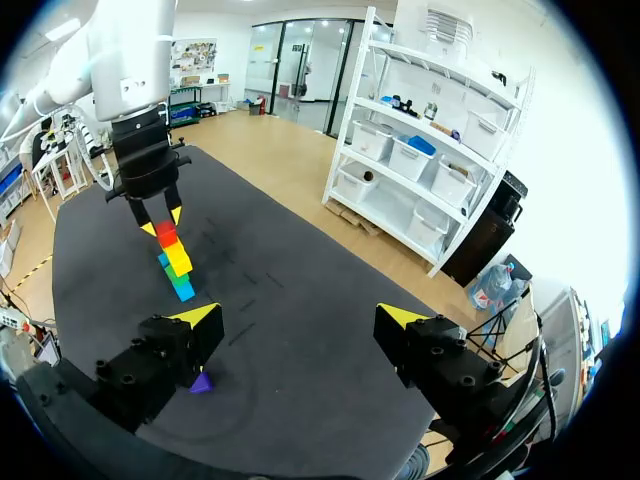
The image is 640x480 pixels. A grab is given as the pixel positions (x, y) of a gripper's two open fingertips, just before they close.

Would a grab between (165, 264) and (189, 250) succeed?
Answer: Yes

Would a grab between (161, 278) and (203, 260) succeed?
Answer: Yes

